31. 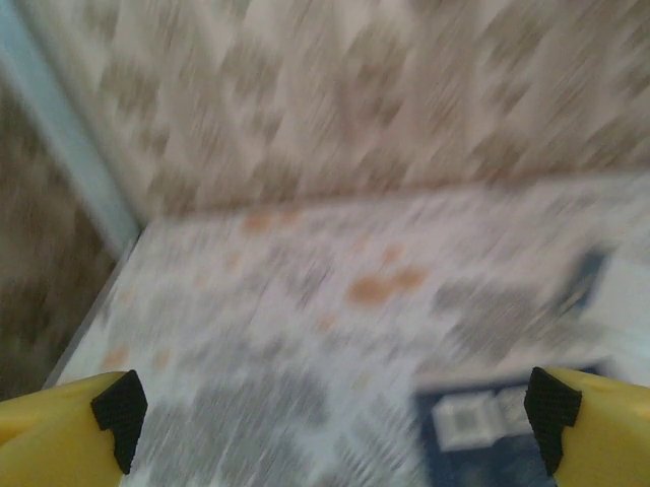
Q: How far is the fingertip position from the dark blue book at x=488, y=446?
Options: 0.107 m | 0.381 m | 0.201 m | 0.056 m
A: 0.201 m
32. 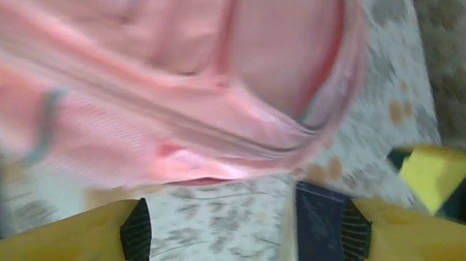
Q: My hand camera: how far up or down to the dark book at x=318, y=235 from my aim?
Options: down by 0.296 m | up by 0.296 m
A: down by 0.296 m
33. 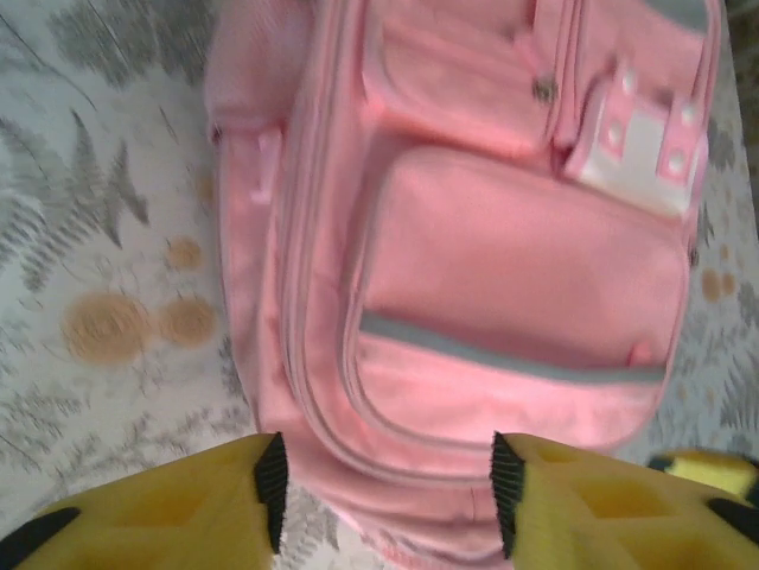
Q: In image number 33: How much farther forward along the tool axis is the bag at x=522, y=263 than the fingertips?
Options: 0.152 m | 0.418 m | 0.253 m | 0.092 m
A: 0.152 m
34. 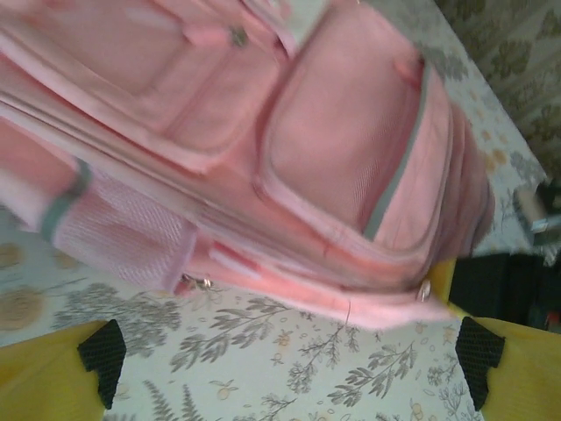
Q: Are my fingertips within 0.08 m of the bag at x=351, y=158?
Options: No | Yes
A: No
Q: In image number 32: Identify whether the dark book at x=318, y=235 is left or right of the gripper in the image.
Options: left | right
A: right
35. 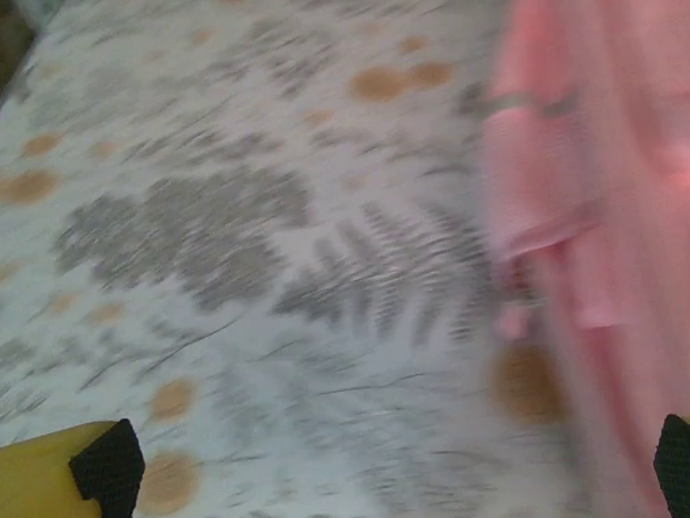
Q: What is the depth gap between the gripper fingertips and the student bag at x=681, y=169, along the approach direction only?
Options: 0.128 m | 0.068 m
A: 0.128 m
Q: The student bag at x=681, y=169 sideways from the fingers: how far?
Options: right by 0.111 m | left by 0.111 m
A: right by 0.111 m
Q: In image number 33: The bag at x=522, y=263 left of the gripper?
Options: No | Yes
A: No
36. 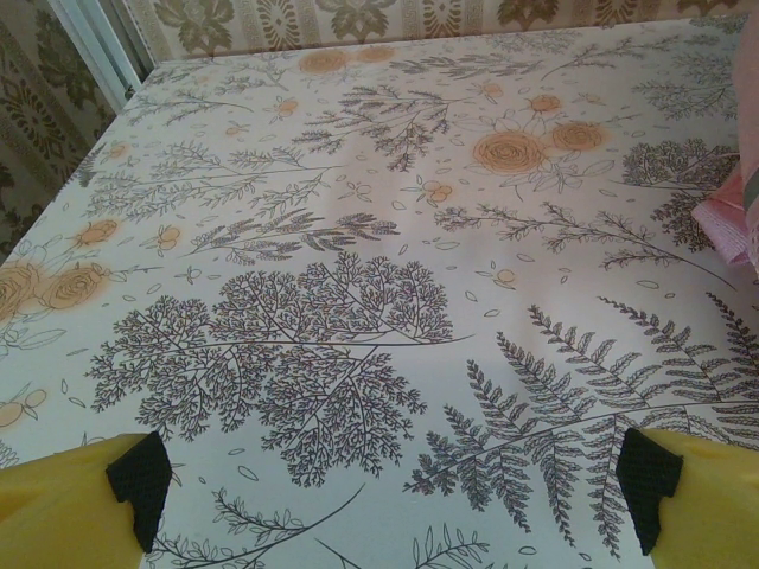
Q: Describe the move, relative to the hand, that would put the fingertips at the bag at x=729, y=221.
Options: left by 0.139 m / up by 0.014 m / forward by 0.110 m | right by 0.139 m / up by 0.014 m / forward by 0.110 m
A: right by 0.139 m / up by 0.014 m / forward by 0.110 m
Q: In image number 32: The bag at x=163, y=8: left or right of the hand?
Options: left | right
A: left
